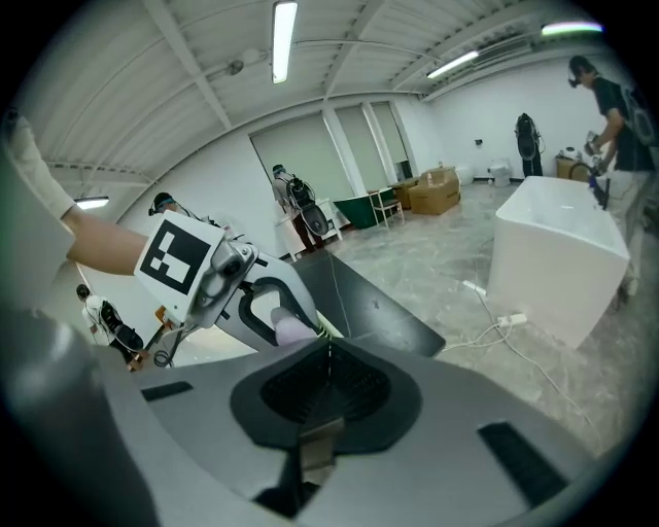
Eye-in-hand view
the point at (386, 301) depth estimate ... 0.22 meters
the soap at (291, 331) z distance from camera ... 0.14 meters
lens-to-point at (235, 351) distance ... 0.29 meters
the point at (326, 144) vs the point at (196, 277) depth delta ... 2.48 meters
